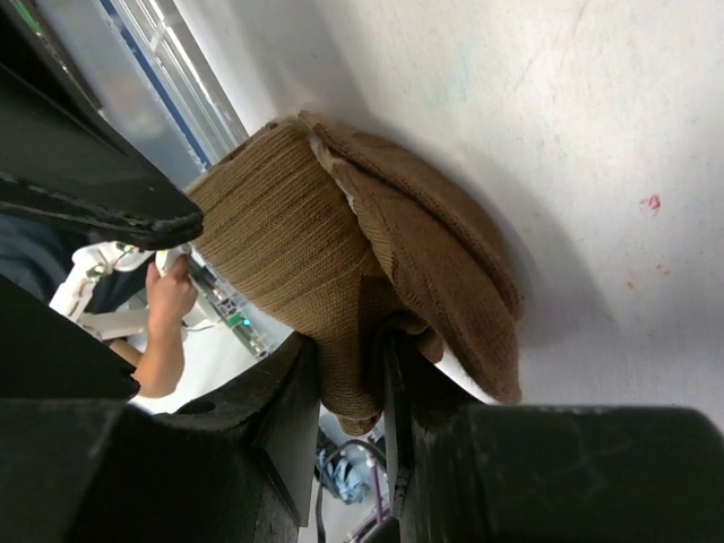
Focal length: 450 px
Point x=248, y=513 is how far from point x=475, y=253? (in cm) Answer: 6.4cm.
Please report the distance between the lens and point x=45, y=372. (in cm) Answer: 10.1cm.
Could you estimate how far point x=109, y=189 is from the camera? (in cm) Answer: 7.3cm.
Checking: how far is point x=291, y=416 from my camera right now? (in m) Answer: 0.085m.
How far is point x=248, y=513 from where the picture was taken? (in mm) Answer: 64mm.
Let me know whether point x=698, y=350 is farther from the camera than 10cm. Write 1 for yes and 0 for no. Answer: 0
